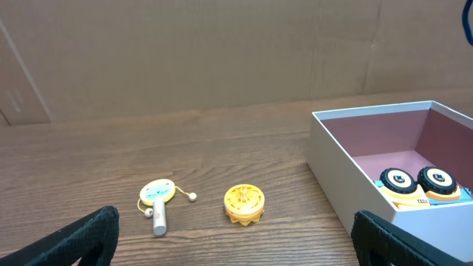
Question: Relative to the gripper, how far over to the left or right is the round yellow toy at pixel (244, 199)? (Unit: millimetres)
Answer: 10 millimeters to the right, approximately.

Question: If we only count the gripper's forward direction, how far is the round yellow toy at pixel (244, 199) from the fingertips? (Unit: millimetres)
Answer: 166 millimeters in the pointing direction.

